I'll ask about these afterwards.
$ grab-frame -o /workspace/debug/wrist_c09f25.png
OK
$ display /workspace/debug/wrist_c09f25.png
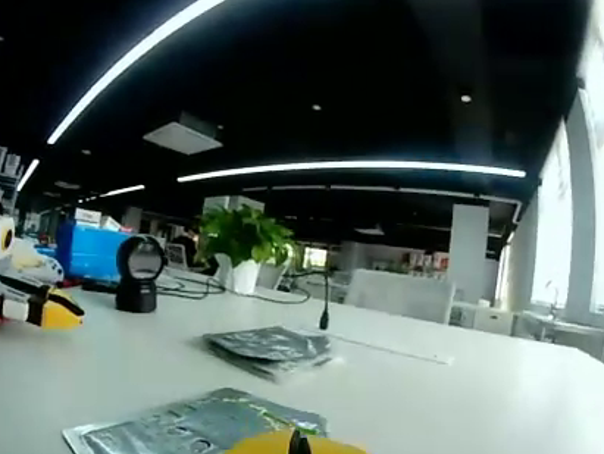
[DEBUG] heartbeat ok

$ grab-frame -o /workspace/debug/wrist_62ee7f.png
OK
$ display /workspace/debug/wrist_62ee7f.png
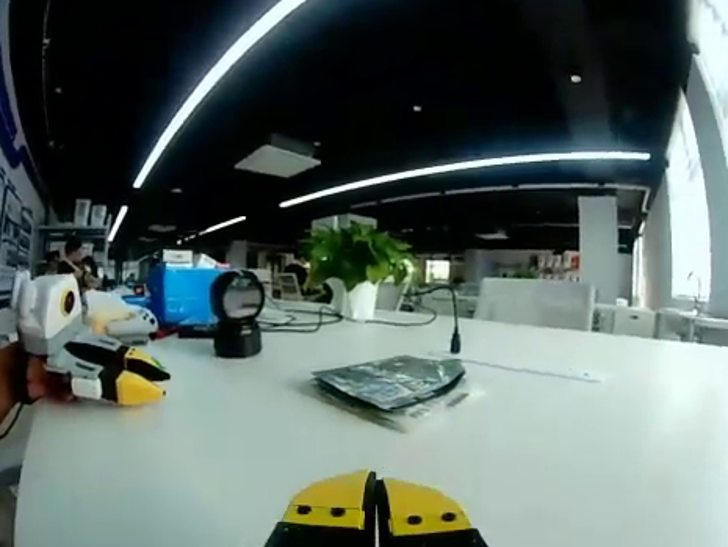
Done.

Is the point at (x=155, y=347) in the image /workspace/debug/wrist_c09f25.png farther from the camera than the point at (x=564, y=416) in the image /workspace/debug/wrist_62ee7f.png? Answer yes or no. Yes
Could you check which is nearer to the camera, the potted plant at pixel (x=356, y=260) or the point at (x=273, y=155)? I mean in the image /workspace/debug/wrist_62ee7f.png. potted plant at pixel (x=356, y=260)
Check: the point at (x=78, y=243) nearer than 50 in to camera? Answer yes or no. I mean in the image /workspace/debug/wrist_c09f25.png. Yes
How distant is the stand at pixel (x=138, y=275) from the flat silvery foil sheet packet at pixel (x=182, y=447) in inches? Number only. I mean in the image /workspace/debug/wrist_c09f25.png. 16.1
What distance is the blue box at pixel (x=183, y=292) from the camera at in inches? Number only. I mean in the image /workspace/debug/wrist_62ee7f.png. 29.3
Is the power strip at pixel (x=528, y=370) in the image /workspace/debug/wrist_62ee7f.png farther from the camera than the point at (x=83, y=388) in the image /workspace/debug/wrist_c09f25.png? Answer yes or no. Yes
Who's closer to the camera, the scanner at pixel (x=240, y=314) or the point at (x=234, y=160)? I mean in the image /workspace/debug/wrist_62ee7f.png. scanner at pixel (x=240, y=314)
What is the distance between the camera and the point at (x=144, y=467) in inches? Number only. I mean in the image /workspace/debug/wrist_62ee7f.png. 6.1
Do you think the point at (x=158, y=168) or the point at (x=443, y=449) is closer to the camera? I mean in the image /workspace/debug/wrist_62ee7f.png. point at (x=443, y=449)
